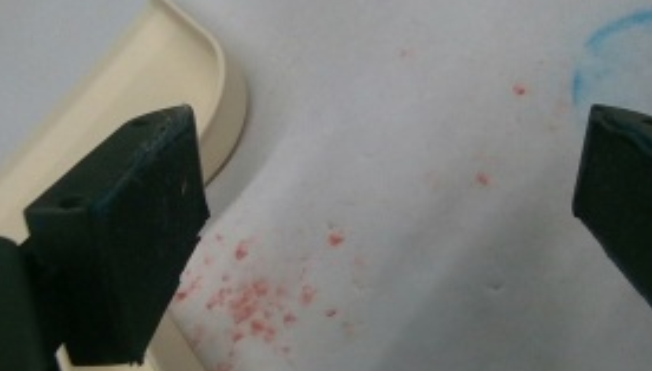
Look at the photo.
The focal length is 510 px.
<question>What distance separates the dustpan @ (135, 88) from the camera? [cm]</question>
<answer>The depth of the dustpan @ (135, 88) is 22 centimeters.</answer>
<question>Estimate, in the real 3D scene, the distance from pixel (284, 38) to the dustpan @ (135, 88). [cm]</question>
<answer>The vector from pixel (284, 38) to the dustpan @ (135, 88) has a length of 7 centimeters.</answer>
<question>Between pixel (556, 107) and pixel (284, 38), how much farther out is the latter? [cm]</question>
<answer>The depth gap between pixel (556, 107) and the farther pixel (284, 38) is 6 centimeters.</answer>
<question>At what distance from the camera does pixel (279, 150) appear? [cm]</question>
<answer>The distance between the lens and pixel (279, 150) is 17 centimeters.</answer>
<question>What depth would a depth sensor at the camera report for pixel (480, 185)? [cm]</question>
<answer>The camera sees pixel (480, 185) at a depth of 14 centimeters.</answer>
